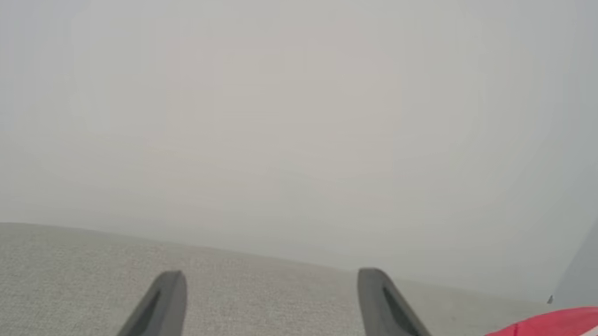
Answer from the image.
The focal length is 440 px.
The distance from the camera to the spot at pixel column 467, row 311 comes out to 44 cm.
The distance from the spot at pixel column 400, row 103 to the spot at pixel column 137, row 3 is 39 cm.
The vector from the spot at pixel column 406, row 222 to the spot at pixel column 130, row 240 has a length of 46 cm.
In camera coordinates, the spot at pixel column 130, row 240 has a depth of 46 cm.
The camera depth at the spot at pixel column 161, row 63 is 59 cm.
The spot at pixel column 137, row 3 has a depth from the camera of 56 cm.
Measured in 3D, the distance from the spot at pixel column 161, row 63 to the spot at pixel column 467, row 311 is 48 cm.
